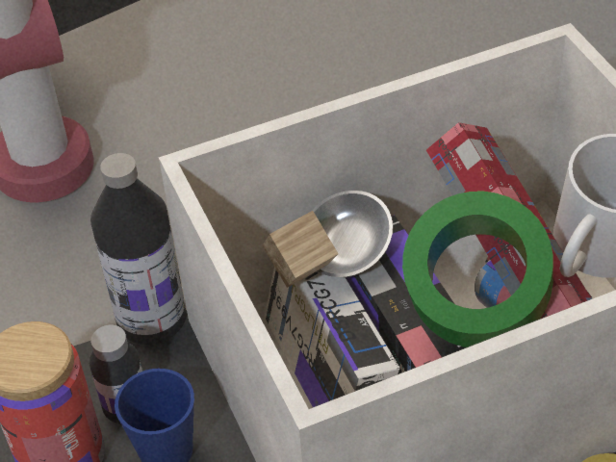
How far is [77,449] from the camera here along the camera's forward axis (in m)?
1.056

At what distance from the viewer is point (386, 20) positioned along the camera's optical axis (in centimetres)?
151.9

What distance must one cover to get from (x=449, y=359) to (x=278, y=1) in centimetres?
77.0

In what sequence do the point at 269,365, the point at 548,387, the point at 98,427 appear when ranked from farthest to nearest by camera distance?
1. the point at 98,427
2. the point at 548,387
3. the point at 269,365

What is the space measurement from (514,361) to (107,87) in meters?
0.713

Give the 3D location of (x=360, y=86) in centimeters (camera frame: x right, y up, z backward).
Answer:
(6.0, 16.6, -144.0)

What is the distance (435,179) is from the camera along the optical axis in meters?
1.202

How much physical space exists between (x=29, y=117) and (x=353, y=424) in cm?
55.9

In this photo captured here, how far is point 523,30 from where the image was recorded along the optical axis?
1494mm

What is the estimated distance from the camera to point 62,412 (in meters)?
1.013

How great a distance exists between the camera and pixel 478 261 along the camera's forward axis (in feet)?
4.087

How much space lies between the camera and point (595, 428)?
1047 mm

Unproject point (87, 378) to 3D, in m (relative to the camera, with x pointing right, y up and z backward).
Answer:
(-0.207, -0.138, -1.174)

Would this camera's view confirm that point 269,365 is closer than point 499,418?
Yes

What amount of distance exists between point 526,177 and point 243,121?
0.336 m

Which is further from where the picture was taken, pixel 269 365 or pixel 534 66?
pixel 534 66

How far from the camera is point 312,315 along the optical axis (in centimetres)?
109.3
